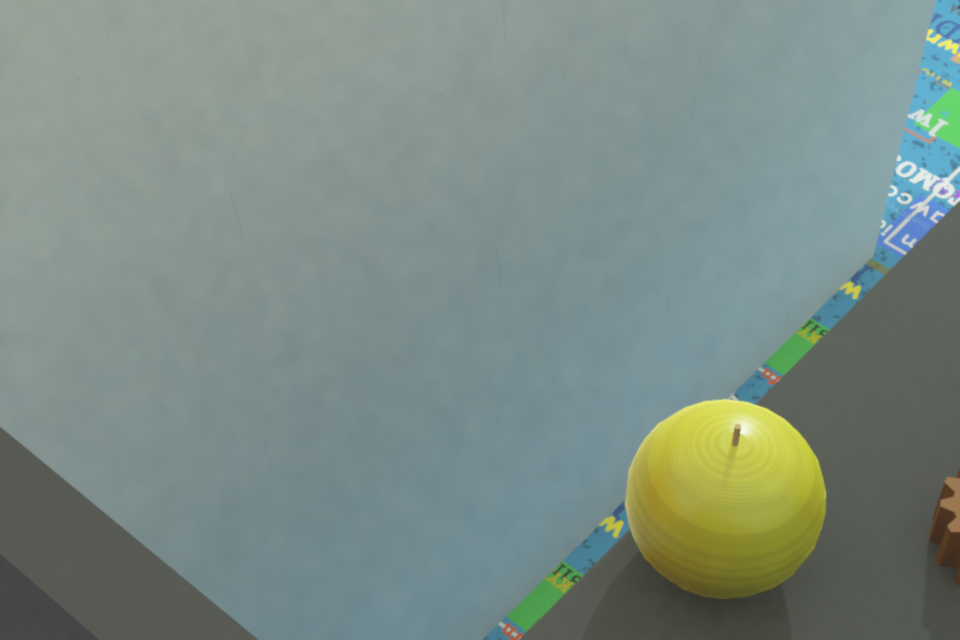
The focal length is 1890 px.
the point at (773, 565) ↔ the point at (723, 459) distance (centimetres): 4.2
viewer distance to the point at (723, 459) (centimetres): 67.2
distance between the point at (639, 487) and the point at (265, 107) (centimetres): 40.4
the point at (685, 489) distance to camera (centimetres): 67.1
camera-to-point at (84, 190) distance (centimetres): 92.7
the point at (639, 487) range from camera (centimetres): 68.7
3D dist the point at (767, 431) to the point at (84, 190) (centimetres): 40.0
